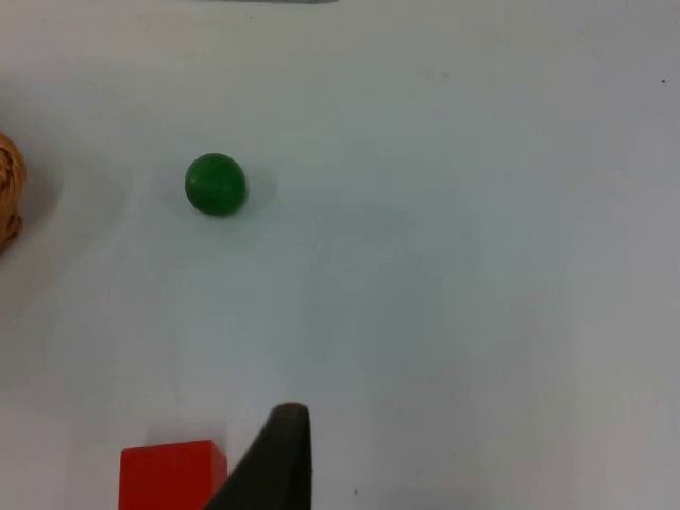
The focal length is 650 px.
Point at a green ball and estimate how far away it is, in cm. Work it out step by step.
Location: (216, 186)
Opposite edges: (216, 153), (216, 215)
Span in the image = 215 - 153 = 62 px
Physical span ≈ 4.4 cm
Distance = focal length · physical span / span in the image = 650 · 4.4 / 62 = 46.1 cm
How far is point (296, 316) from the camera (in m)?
0.442
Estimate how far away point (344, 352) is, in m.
0.428
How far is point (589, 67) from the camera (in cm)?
54.3
